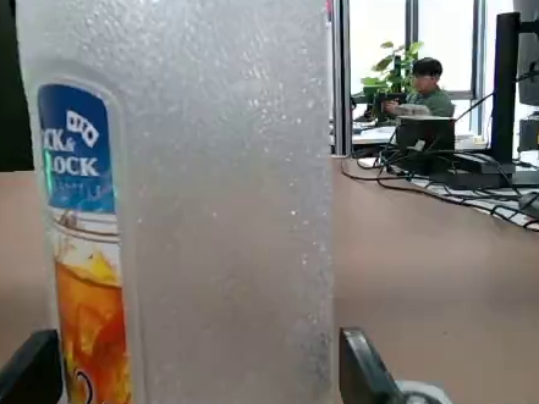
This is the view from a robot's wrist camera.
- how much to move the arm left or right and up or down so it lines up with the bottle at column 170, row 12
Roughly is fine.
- It needs 0 cm to the left and 9 cm up.
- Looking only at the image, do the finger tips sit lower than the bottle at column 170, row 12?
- Yes.
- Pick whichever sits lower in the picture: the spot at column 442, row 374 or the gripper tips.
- The spot at column 442, row 374 is lower in the picture.
